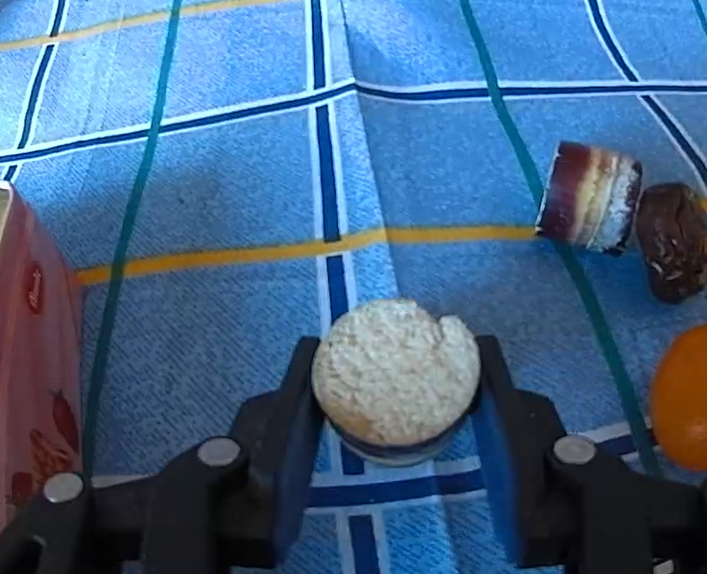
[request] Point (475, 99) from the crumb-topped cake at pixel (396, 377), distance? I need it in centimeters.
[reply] 15cm
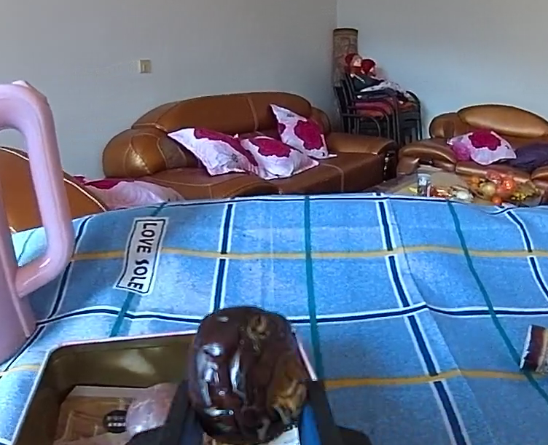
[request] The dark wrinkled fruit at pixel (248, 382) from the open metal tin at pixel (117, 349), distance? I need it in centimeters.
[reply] 18cm
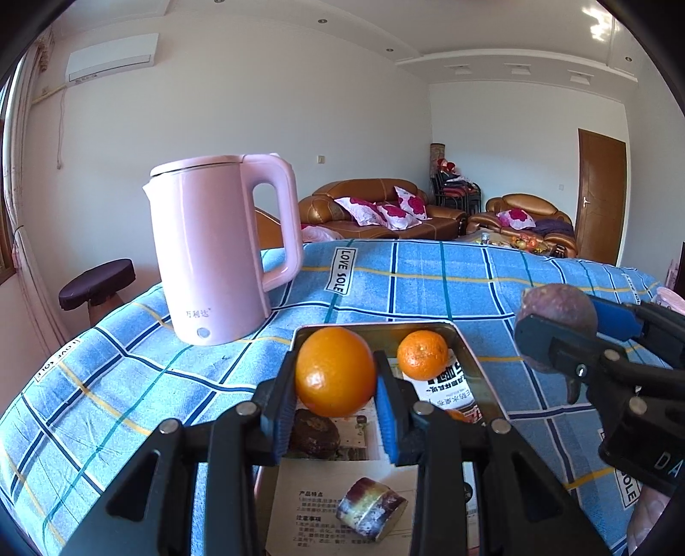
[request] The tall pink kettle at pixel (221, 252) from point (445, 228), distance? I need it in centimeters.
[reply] 288cm
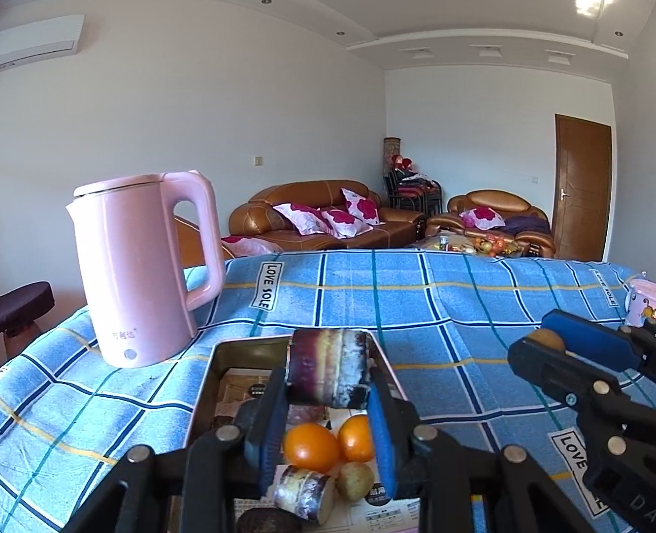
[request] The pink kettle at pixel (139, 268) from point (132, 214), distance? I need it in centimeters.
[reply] 6cm
